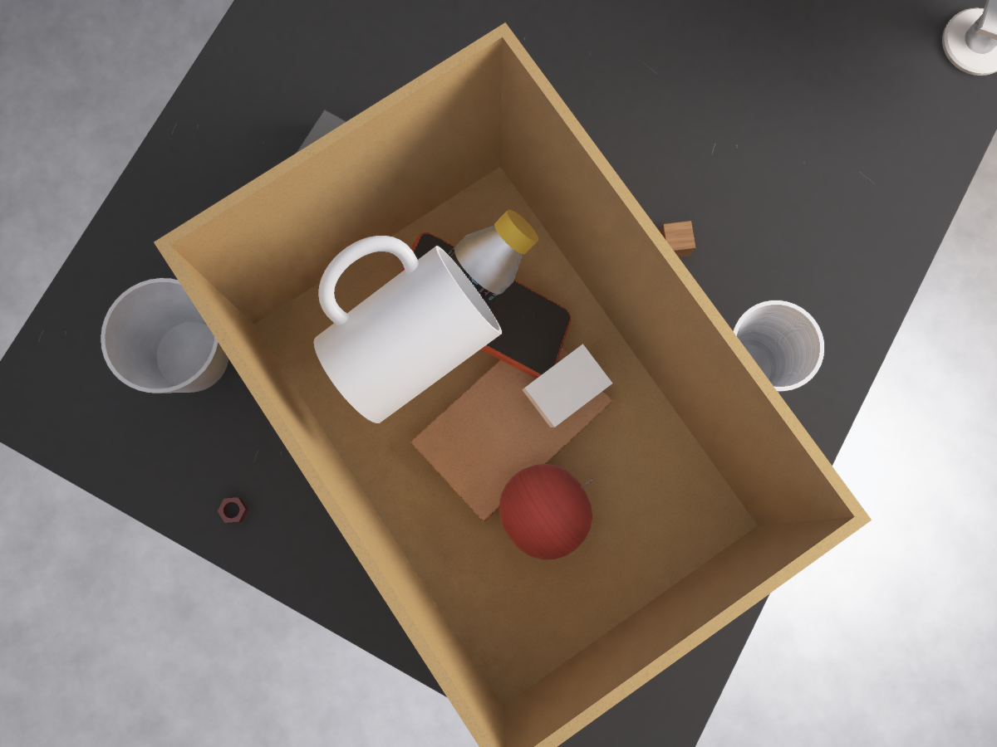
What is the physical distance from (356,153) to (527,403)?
9.70 inches

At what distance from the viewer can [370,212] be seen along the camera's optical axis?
0.759 meters

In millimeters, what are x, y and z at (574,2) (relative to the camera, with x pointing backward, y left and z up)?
(-876, -67, 327)

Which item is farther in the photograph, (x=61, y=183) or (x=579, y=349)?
(x=61, y=183)

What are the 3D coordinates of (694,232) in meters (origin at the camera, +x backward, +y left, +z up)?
(-0.840, -0.165, 0.119)

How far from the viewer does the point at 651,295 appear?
2.222 ft

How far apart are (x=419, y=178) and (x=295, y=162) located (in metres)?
0.157

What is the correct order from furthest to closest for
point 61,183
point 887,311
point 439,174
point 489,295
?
point 61,183, point 887,311, point 439,174, point 489,295

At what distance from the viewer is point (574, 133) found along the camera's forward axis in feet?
2.039

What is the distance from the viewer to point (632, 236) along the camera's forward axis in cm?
63.9

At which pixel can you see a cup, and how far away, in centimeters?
(782, 342), 78.2 centimeters

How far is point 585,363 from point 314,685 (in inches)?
36.76

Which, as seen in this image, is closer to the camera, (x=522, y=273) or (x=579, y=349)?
(x=579, y=349)

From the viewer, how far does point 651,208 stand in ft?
2.768

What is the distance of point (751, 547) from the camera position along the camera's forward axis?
0.715m

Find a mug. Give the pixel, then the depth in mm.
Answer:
(400, 328), 625 mm

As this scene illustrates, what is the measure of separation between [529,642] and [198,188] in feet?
1.531

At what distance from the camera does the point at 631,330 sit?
0.784m

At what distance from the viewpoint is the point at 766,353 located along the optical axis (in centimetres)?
81.6
